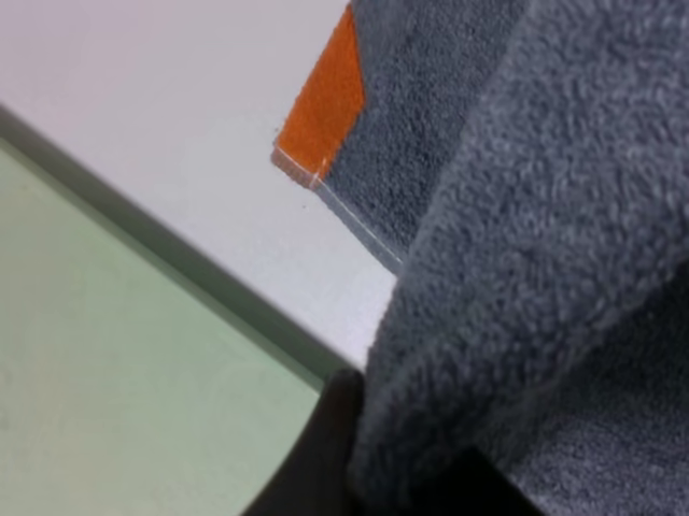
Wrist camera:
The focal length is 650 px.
* **distance from camera to pixel <258, 396>:** 237 mm.
* **pixel <14, 330> depth:** 282 mm.
* **depth to pixel <381, 163>:** 206 mm.
* **front-most of pixel <202, 108>, pixel <42, 331>:** Pixel <202, 108>.
* **pixel <225, 412> observed depth:** 244 mm.
* **estimated depth of pixel <44, 126>:** 258 mm.
* **pixel <258, 396> / pixel <202, 108> distance:** 104 mm.
